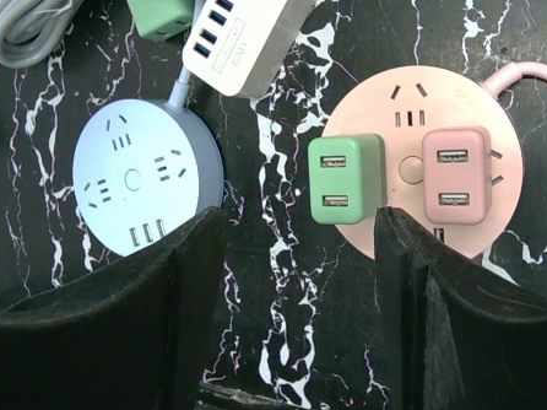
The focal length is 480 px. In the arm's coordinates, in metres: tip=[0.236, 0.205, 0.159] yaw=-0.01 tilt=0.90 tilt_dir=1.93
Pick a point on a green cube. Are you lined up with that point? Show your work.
Green cube: pixel (346, 179)
Where the gripper would land if it went straight down: (379, 187)
Offset right in the picture ≈ -0.011 m
Offset up in the picture ≈ 0.005 m
Picture right, in the arm's axes = (cos(yaw), sin(yaw)) = (cos(-0.01), sin(-0.01)) = (1.000, -0.010)
Picture up, in the arm's axes = (-sin(yaw), cos(yaw)) = (0.010, 1.000)
Move = offset right * picture right + offset up * picture up = -0.011 * (1.000, -0.010) + 0.005 * (0.010, 1.000) = (-0.011, 0.005) m
New position = tip + move = (0.236, 0.205) + (-0.011, 0.005) = (0.225, 0.210) m
Distance to move = sqrt((-0.011)^2 + 0.005^2) = 0.012 m
Lined up (within 0.02 m)? 0.012 < 0.02, so yes
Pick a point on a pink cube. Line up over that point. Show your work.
Pink cube: pixel (462, 173)
Where the gripper would land if it went straight down: (379, 187)
Offset right in the picture ≈ 0.040 m
Offset up in the picture ≈ 0.009 m
Picture right, in the arm's axes = (cos(yaw), sin(yaw)) = (cos(-0.01), sin(-0.01)) = (1.000, -0.010)
Picture up, in the arm's axes = (-sin(yaw), cos(yaw)) = (0.010, 1.000)
Move = offset right * picture right + offset up * picture up = 0.040 * (1.000, -0.010) + 0.009 * (0.010, 1.000) = (0.040, 0.009) m
New position = tip + move = (0.236, 0.205) + (0.040, 0.009) = (0.276, 0.214) m
Distance to move = sqrt(0.040^2 + 0.009^2) = 0.041 m
Lined up before the move (within 0.02 m)? 0.041 >= 0.02, so no
